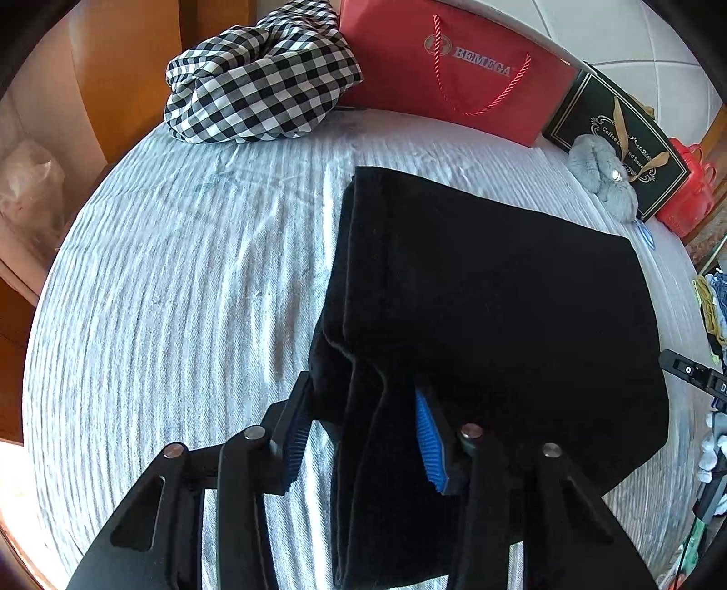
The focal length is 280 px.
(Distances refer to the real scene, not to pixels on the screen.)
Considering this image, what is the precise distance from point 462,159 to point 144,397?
0.313 metres

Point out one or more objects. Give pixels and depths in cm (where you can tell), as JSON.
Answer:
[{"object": "dark green box", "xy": [622, 150]}, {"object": "black-and-white checked garment", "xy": [258, 77], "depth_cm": 14.7}, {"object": "white ribbed bedcover", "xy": [181, 295], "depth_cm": 13.7}, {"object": "red paper bag", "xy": [454, 68]}, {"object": "folded black garment", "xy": [490, 318], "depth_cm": 13.9}, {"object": "grey fluffy toy", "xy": [604, 177]}]

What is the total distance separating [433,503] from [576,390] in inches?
4.40

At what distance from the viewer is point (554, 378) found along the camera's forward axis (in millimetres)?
129

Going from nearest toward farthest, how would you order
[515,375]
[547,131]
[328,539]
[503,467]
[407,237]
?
[503,467], [328,539], [515,375], [407,237], [547,131]

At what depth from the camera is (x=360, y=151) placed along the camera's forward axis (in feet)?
0.686

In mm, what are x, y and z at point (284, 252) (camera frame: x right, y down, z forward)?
(-45, -32, 157)

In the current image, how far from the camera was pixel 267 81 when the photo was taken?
0.501 feet

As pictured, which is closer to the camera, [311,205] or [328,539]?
[328,539]

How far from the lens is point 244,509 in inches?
1.79

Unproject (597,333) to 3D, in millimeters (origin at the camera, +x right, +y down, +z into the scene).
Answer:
(176, 20, 151)

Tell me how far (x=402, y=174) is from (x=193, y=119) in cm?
18.0

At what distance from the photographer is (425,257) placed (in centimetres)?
14.8

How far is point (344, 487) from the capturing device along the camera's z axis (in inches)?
3.83

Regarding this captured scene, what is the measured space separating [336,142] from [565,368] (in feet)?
0.800

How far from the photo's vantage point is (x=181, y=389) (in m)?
0.117

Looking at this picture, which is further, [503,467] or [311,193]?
[311,193]

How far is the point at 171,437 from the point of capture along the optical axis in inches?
4.15
